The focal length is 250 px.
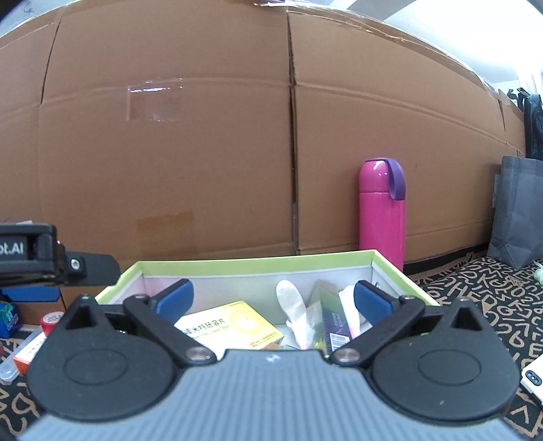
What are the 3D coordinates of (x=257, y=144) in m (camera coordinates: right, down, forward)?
(-0.018, -0.092, 0.268)

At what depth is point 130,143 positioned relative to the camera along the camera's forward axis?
0.746 feet

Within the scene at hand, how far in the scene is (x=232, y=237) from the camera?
0.920 feet

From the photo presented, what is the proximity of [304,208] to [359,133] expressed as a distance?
12.3cm

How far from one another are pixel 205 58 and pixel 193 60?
1.4 cm

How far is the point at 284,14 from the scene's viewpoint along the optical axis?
0.783 ft

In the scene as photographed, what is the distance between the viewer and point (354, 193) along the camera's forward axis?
0.31m

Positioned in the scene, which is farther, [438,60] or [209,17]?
[438,60]

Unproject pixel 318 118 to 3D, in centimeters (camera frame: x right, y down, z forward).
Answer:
(5.4, -13.1, 27.9)

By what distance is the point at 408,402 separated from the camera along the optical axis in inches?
1.56

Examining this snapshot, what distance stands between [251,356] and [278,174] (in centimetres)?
24.3

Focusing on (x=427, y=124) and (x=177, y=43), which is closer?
(x=177, y=43)

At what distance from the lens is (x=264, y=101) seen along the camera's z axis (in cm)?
26.0

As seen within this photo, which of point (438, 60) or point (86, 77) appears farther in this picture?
point (438, 60)

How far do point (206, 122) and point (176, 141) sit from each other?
0.04 m

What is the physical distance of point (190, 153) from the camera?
250 millimetres

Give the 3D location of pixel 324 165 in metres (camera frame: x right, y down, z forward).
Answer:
(0.061, -0.076, 0.292)

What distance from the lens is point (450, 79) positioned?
0.33m

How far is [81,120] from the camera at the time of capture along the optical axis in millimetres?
201

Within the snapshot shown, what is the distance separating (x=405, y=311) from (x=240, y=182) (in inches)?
8.90

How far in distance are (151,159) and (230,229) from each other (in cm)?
11.8
